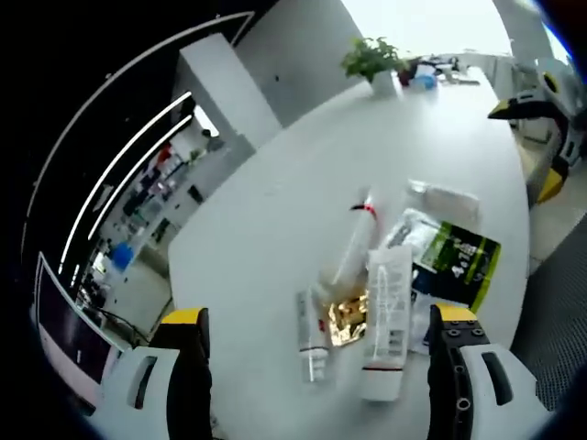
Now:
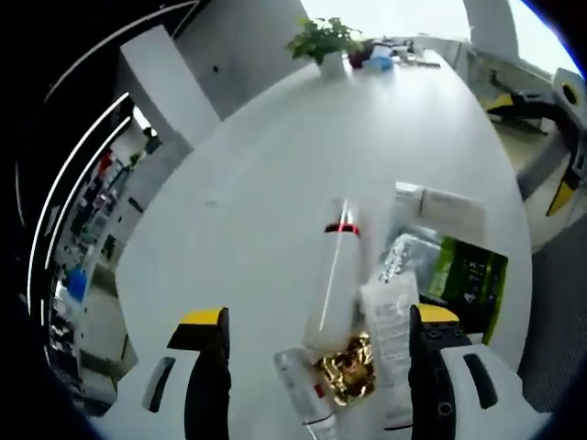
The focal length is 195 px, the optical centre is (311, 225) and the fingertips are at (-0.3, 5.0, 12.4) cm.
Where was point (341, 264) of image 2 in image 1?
[359, 234]
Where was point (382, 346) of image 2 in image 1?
[376, 294]
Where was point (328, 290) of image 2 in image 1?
[348, 250]
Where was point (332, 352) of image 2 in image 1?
[339, 299]
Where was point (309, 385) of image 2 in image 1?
[315, 317]
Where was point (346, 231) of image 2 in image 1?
[367, 210]
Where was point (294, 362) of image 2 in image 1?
[309, 297]
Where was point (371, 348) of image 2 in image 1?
[368, 297]
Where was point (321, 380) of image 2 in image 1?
[325, 318]
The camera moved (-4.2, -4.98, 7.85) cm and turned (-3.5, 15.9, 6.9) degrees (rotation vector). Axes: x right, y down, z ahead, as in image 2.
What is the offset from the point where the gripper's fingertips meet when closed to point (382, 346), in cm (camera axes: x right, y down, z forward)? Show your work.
In image 1: (376, 294)
Lens distortion: too large to triangulate
Estimated depth ~ 13.9 cm
Right of the camera ~ 6.2 cm
Down from the camera ~ 10.5 cm
Offset = (right, down, depth) - fingertips = (6.2, 10.5, 13.9) - (-0.3, 5.0, 12.4) = (6.5, 5.5, 1.5) cm
Would closing now pinch that exact spot? no
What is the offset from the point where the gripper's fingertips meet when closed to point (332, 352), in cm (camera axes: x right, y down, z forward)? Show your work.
In image 1: (339, 299)
Lens distortion: too large to triangulate
Estimated depth ~ 15.4 cm
Right of the camera ~ 1.9 cm
Down from the camera ~ 11.8 cm
Offset = (right, down, depth) - fingertips = (1.9, 11.8, 15.4) - (-0.3, 5.0, 12.4) = (2.2, 6.8, 3.0) cm
Would closing now pinch that exact spot? no
